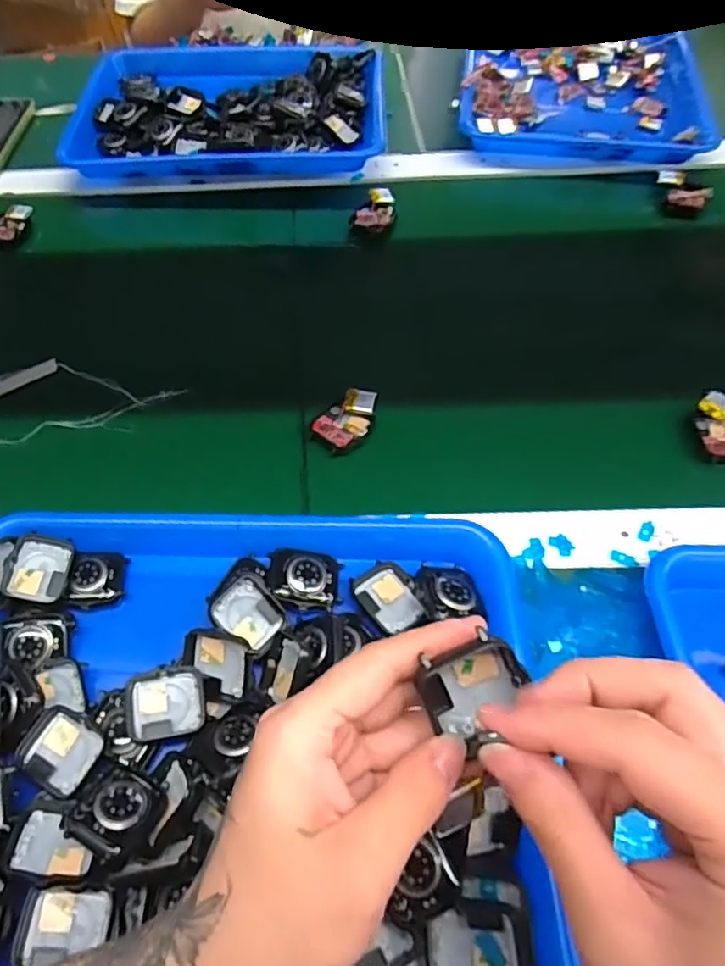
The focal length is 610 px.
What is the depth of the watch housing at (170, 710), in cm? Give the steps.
Opposite edges: (125, 705), (205, 705)
Physical size ≈ 4.4 cm
Size in the image = 205 − 125 = 80 px
Distance from the camera = focal length × physical size / size in the image = 610 × 4.4 / 80 = 33.5 cm
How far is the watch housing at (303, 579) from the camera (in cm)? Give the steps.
Opposite edges: (266, 578), (338, 578)
Physical size ≈ 4.4 cm
Size in the image = 338 − 266 = 72 px
Distance from the camera = focal length × physical size / size in the image = 610 × 4.4 / 72 = 37.3 cm
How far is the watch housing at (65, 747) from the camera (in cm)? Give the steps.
Opposite edges: (84, 716), (37, 784)
Physical size ≈ 4.4 cm
Size in the image = √((84 − 37)² + (784 − 716)²) = 83 px
Distance from the camera = focal length × physical size / size in the image = 610 × 4.4 / 83 = 32.3 cm
